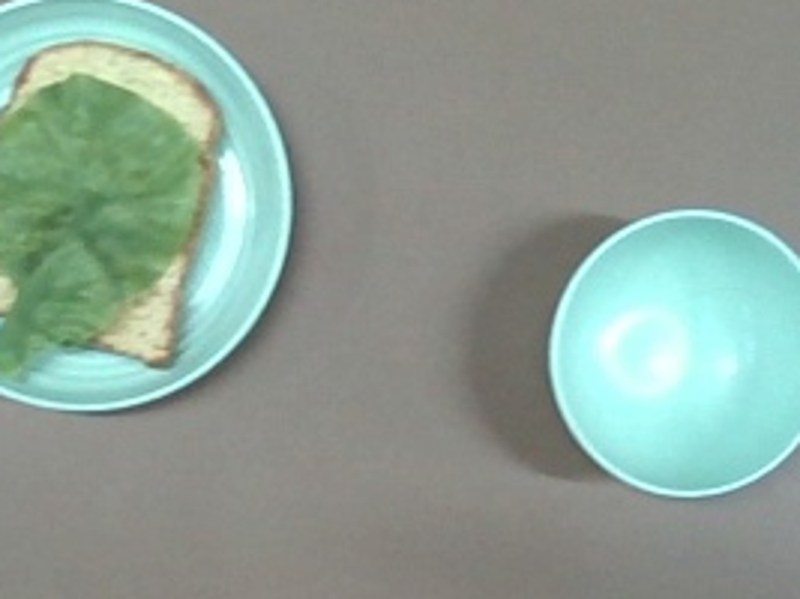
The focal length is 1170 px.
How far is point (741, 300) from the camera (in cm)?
57.4
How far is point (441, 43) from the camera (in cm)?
58.4
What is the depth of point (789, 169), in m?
0.60
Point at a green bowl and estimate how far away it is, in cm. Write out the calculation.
Position in the image: (690, 357)
Opposite edges: (590, 455), (793, 251)
Apparent size = √((793 - 590)² + (455 - 251)²) = 288 px
Physical size ≈ 13.5 cm
Distance from the camera = focal length · physical size / apparent size = 1170 · 13.5 / 288 = 54.8 cm
